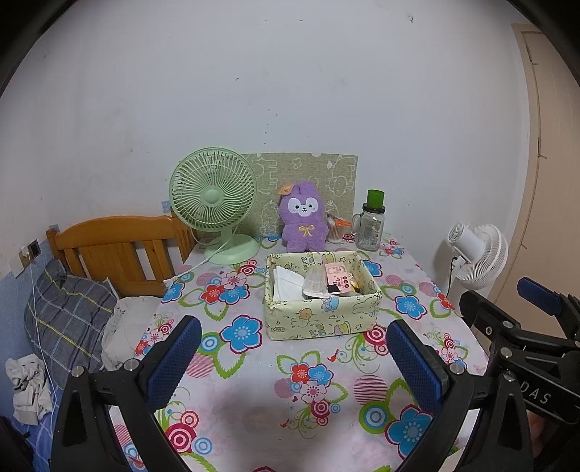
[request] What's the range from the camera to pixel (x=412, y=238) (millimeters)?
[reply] In this image, the depth of pixel (x=412, y=238) is roughly 835 millimeters.
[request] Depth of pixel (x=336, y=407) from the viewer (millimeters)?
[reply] The range from the camera to pixel (x=336, y=407) is 271 millimeters.
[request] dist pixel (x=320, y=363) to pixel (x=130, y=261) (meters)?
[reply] From pixel (x=320, y=363) to pixel (x=130, y=261) it is 0.859 meters.
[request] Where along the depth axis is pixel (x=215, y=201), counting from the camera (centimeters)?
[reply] From the lens, pixel (x=215, y=201) is about 48.7 centimeters away.
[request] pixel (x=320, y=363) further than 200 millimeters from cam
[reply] Yes
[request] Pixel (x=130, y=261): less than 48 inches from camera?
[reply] Yes
